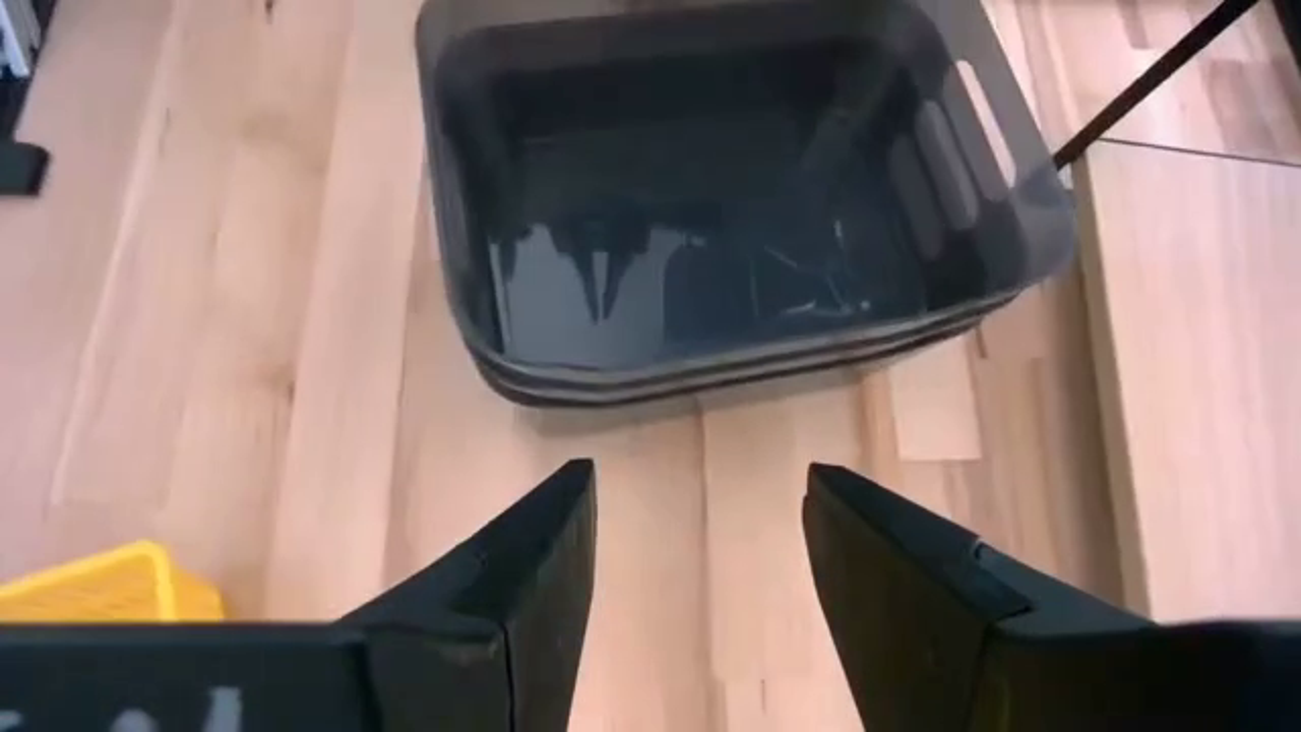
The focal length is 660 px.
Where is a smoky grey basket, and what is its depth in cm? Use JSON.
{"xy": [712, 186], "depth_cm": 32.7}
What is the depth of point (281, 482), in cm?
28.7
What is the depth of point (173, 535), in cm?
27.6
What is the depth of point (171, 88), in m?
0.345
